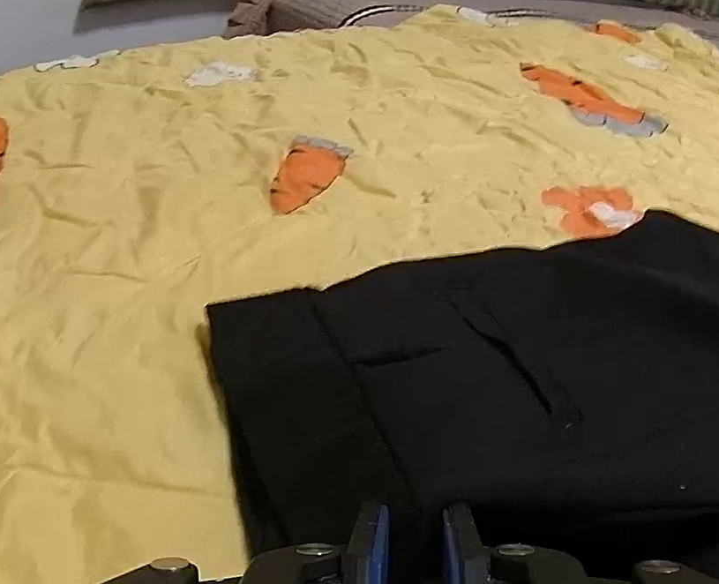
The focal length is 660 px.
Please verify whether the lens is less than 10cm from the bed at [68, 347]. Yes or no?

no

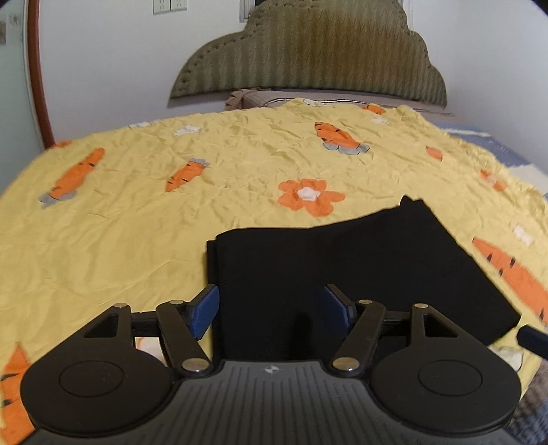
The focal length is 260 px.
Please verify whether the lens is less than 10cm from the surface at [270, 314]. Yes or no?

no

